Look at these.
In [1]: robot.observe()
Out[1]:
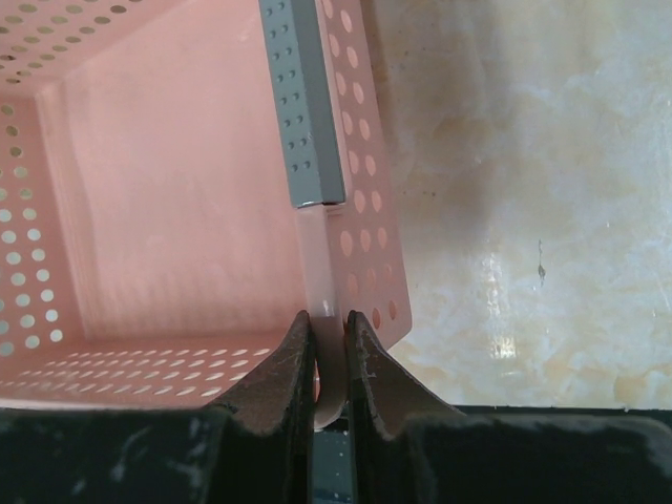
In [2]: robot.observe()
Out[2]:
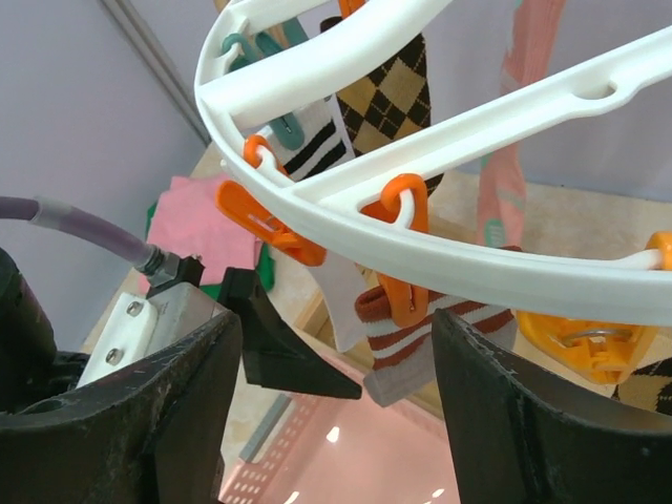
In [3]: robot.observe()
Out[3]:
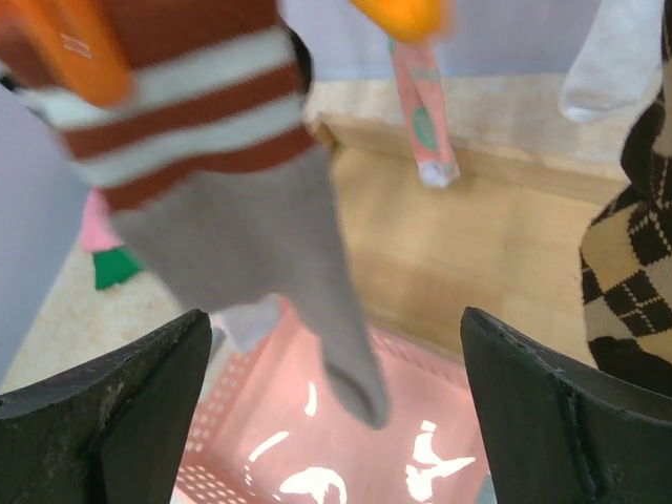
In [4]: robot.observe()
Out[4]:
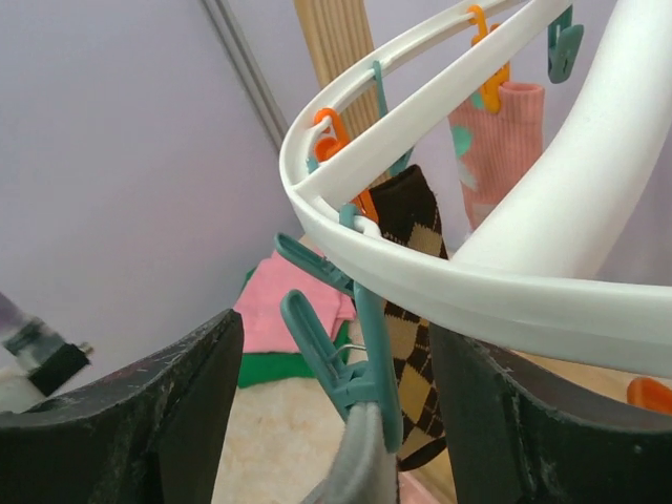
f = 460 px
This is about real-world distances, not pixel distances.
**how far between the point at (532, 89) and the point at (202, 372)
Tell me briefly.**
Around 30.4 cm.

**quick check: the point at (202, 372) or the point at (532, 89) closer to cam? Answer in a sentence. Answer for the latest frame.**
The point at (202, 372) is closer to the camera.

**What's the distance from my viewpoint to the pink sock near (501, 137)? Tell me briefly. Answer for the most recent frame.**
Roughly 34.3 cm from the viewpoint.

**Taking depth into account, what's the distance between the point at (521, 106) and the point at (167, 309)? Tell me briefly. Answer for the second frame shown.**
Around 13.7 cm.

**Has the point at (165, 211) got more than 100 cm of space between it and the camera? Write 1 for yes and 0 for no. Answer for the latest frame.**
0

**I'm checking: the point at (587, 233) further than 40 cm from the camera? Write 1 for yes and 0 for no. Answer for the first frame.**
0

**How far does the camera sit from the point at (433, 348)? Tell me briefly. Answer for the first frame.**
Around 29.4 cm.

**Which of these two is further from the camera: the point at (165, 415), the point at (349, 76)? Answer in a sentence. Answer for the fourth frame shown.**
The point at (349, 76) is deeper.

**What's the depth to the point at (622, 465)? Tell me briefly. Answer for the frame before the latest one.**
Estimated at 6.3 cm.

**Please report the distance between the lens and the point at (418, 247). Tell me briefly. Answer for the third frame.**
About 51.1 cm.

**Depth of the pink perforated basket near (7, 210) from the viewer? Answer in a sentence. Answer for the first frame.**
The camera is 30.7 cm from the pink perforated basket near (7, 210).

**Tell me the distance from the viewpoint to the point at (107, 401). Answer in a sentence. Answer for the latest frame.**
The camera is 7.6 cm from the point at (107, 401).

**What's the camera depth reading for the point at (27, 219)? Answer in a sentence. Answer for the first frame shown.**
It's 31.5 cm away.

